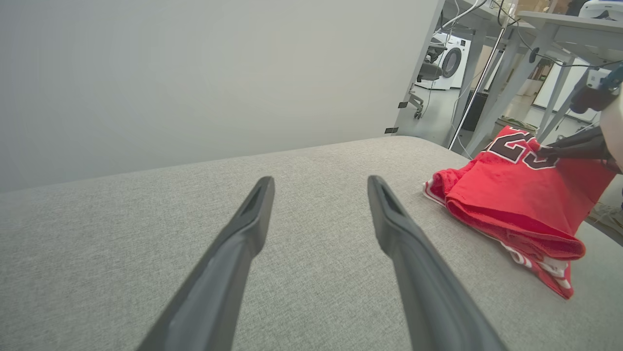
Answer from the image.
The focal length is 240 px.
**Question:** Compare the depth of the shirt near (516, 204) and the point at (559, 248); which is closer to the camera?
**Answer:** The point at (559, 248).

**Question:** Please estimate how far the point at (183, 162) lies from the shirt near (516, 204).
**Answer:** Roughly 62.1cm.

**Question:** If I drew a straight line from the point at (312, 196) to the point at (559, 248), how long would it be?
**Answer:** Roughly 27.9cm.

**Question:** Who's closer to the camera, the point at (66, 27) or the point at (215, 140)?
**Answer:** The point at (66, 27).

